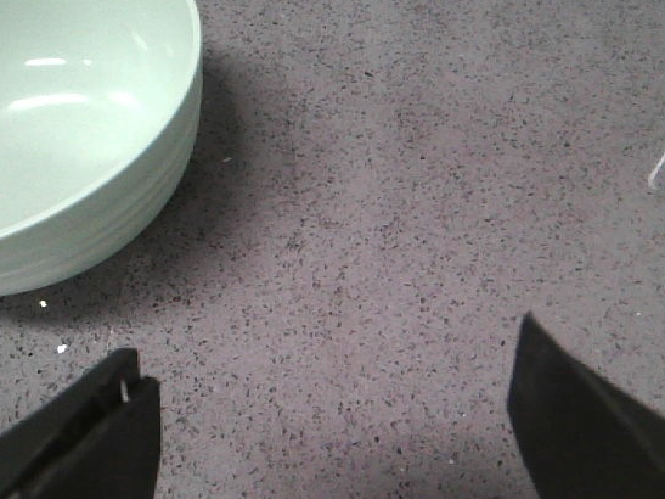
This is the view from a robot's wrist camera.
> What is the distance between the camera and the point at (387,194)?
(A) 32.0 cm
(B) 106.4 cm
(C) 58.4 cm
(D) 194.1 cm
A
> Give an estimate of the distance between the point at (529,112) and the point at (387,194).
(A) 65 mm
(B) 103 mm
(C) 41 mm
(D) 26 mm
B
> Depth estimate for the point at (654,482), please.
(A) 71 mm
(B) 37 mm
A
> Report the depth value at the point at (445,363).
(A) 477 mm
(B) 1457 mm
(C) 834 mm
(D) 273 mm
D
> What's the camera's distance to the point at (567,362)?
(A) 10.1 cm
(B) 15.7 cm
A
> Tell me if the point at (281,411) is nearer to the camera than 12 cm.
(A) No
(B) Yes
A
